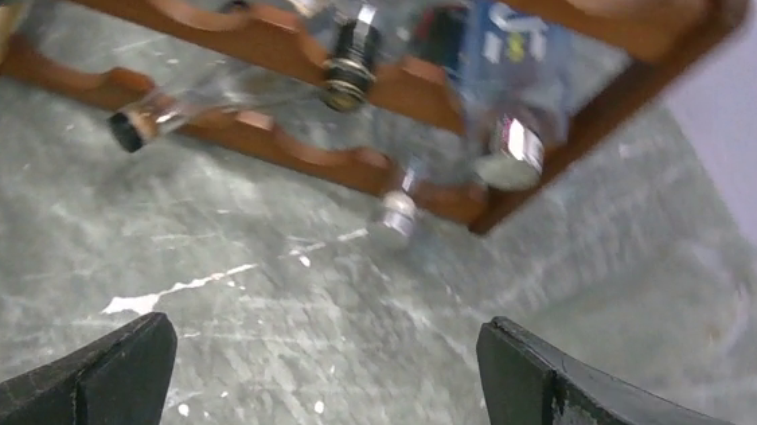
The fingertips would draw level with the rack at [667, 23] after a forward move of 7 inches.
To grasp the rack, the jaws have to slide right.
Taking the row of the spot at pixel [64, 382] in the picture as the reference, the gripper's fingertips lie above it.
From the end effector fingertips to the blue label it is 10 inches.
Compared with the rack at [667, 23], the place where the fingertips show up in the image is lower.
